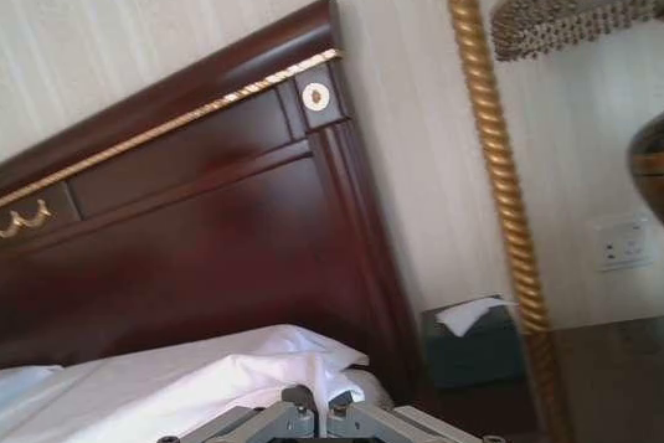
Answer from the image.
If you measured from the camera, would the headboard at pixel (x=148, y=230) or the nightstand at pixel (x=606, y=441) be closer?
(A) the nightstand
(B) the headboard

(A) the nightstand

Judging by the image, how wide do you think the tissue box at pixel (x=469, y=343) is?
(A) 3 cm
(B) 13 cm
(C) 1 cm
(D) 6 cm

(B) 13 cm

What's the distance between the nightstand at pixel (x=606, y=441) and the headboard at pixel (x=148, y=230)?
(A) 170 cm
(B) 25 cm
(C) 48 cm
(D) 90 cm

(D) 90 cm

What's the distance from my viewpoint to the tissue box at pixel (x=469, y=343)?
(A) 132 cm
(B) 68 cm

(B) 68 cm

